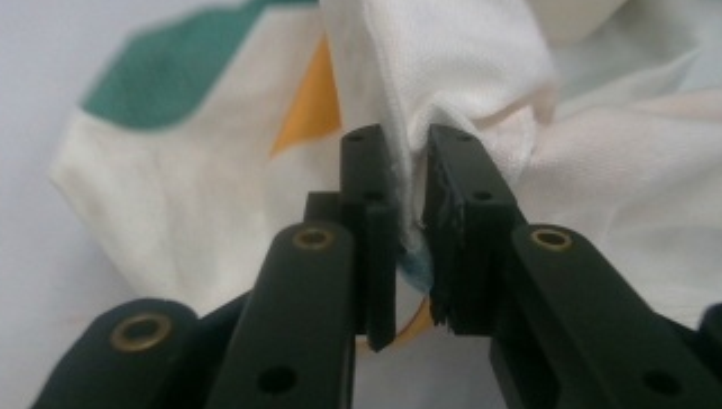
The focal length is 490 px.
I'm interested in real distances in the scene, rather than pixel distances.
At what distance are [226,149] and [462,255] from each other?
10.3 centimetres

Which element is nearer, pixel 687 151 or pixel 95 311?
pixel 687 151

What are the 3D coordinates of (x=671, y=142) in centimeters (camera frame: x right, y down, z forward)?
(7.8, -1.6, 12.1)

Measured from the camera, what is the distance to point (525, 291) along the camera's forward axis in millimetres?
70

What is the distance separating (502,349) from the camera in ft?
0.265

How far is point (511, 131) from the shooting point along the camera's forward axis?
12.2cm

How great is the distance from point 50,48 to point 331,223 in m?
0.179

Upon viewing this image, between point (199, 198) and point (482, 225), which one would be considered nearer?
point (482, 225)

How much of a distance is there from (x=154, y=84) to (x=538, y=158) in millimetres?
117

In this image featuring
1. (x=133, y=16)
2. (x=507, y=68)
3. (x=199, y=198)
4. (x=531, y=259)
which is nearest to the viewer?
(x=531, y=259)

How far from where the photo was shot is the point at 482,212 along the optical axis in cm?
8.0

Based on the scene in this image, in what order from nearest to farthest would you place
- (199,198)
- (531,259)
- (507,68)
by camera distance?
(531,259)
(507,68)
(199,198)

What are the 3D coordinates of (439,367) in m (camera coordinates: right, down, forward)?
(0.027, 0.056, 0.165)

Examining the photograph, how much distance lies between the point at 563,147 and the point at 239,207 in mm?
97

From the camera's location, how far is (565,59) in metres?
0.212

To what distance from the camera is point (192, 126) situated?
157 millimetres

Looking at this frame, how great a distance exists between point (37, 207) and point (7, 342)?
4.6 cm

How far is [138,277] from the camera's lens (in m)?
0.131

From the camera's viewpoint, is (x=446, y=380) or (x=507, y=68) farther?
(x=446, y=380)

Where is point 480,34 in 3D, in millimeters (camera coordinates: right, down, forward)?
(30, -42, 122)

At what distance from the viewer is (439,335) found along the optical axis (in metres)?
0.169

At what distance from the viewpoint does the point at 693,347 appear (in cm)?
6.3

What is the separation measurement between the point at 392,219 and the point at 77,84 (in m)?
0.167
